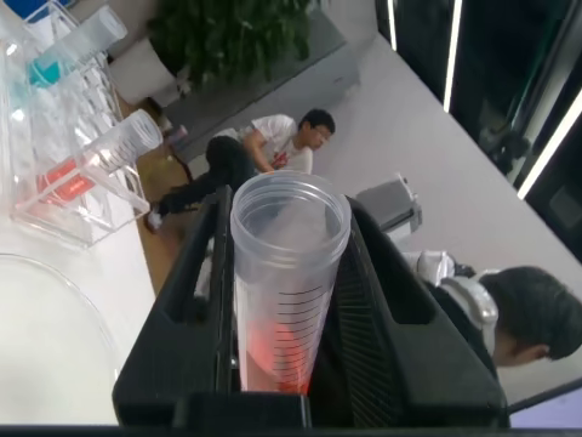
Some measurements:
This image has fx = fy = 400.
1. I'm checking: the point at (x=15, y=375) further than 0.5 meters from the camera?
Nope.
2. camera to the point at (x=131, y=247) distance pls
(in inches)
16.5 inches.
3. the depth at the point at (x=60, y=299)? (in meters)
Estimated at 0.282 meters.
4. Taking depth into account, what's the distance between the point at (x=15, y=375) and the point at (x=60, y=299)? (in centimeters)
Best guess: 7.4 centimeters.
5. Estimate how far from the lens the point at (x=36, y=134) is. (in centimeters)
Its depth is about 33.5 centimeters.
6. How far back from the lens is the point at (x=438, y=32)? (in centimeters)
About 429.3 centimeters from the camera.
